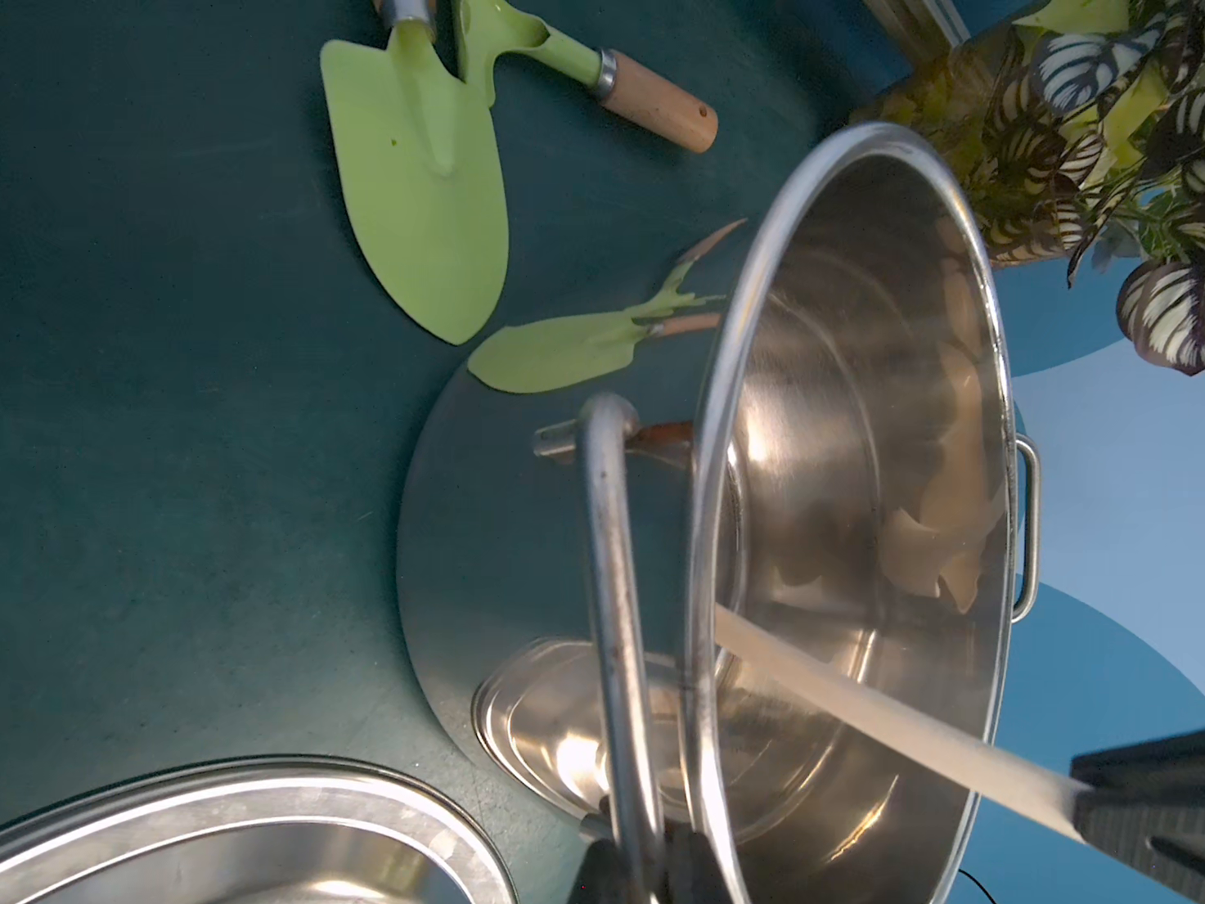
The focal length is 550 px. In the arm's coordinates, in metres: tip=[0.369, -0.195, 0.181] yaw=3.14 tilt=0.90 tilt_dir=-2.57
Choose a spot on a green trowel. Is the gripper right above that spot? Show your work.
Green trowel: at (411, 120)
Spot straight below the gripper: (657, 820)
Offset right in the picture ≈ 0.025 m (measured in the arm's xy plane; from this camera angle, the point appears left of the landing spot)
Offset up in the picture ≈ 0.191 m
Picture right, in the arm's axes = (cos(yaw), sin(yaw)) = (cos(3.14), sin(3.14)) = (-1.000, 0.002)
Picture up, in the arm's axes = (-sin(yaw), cos(yaw)) = (-0.002, -1.000)
Move = offset right × picture right + offset up × picture up = 0.025 × (-1.000, 0.002) + 0.191 × (-0.002, -1.000) = (-0.025, -0.191) m
New position = tip + move = (0.369, -0.195) + (-0.025, -0.191) = (0.344, -0.386) m
Distance to move = √((-0.025)² + (-0.191)²) = 0.193 m
Lined up (within 0.02 m)? 0.193 ≥ 0.02, so no
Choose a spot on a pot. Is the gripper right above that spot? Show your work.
Pot: at (820, 496)
Spot straight below the gripper: (657, 820)
Offset right in the picture ≈ 0.211 m
Offset up in the picture ≈ 0.050 m
Picture right, in the arm's axes = (cos(yaw), sin(yaw)) = (cos(3.14), sin(3.14)) = (-1.000, 0.002)
Picture up, in the arm's axes = (-sin(yaw), cos(yaw)) = (-0.002, -1.000)
Move = offset right × picture right + offset up × picture up = 0.211 × (-1.000, 0.002) + 0.050 × (-0.002, -1.000) = (-0.211, -0.050) m
New position = tip + move = (0.369, -0.195) + (-0.211, -0.050) = (0.158, -0.245) m
Distance to move = √((-0.211)² + (-0.050)²) = 0.217 m
Lined up (within 0.02 m)? 0.217 ≥ 0.02, so no
